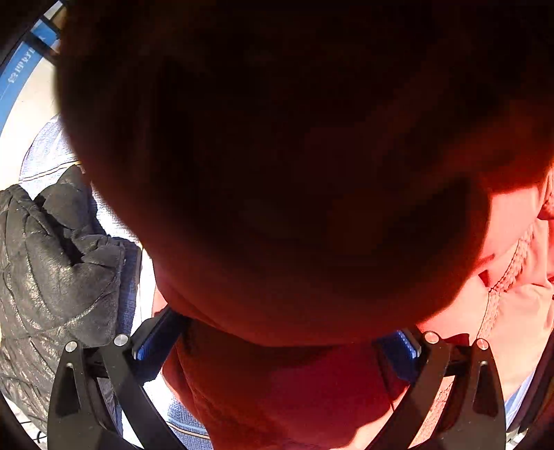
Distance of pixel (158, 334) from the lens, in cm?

about 7.3 centimetres

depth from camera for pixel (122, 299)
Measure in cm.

about 18.2 centimetres

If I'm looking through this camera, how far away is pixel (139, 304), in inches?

about 7.7 inches

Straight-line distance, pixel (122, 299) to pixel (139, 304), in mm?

about 22 millimetres

